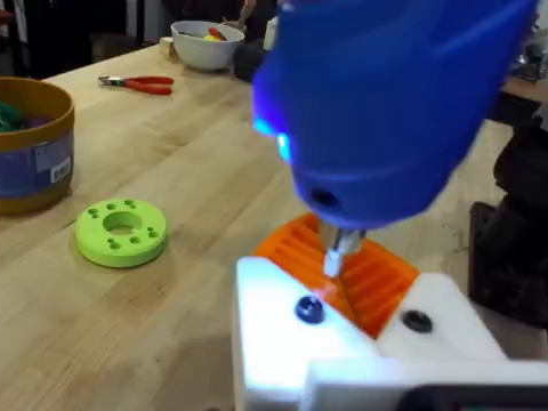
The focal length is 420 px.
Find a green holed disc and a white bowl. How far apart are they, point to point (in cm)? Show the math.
Green holed disc: pixel (120, 232), depth: about 42.0 cm
White bowl: pixel (203, 45), depth: about 80.2 cm
Difference across the image: about 34.8 cm
Depth difference = 80.2 - 42.0 = 38.2 cm
Straight-line distance = sqrt(difference across the image^2 + depth difference^2) = sqrt(34.8^2 + 38.2^2) = 51.7 cm
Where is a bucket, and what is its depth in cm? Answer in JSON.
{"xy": [1, 146], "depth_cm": 36.8}
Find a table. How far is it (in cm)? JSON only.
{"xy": [27, 308], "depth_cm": 33.7}
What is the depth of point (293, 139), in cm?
8.8
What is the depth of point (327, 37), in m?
0.071
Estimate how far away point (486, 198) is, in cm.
57.8
